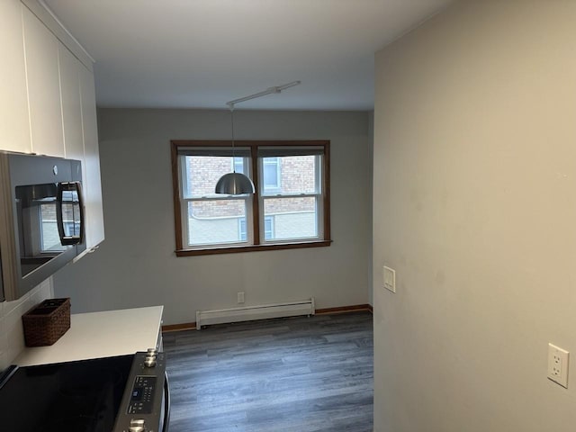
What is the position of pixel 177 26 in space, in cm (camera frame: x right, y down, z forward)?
(-49, -85, 176)

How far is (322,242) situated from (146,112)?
8.17 feet

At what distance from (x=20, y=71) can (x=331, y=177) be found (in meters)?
3.77

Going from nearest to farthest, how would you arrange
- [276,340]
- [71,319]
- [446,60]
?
[446,60]
[71,319]
[276,340]

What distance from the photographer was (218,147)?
4.42 m

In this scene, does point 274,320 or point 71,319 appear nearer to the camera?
point 71,319

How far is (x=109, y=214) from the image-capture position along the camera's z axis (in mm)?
4230

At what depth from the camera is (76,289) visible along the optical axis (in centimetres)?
418

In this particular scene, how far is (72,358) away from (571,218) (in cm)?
209

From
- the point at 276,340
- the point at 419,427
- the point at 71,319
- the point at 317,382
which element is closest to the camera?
the point at 419,427

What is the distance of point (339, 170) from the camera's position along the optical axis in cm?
480

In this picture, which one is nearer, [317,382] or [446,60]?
[446,60]

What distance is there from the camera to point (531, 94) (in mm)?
1252

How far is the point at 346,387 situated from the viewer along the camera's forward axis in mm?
3252

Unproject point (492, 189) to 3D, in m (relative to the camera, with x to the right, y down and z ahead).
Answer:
(0.74, -0.10, 1.43)

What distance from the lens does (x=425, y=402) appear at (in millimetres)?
1917

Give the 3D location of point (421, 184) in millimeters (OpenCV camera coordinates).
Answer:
(629, -146, 1851)

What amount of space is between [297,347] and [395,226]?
2.35 m

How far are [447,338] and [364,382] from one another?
6.01 feet

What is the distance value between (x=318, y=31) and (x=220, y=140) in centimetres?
272

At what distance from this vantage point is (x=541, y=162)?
123 centimetres

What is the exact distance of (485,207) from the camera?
4.81 ft

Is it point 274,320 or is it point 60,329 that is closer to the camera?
point 60,329
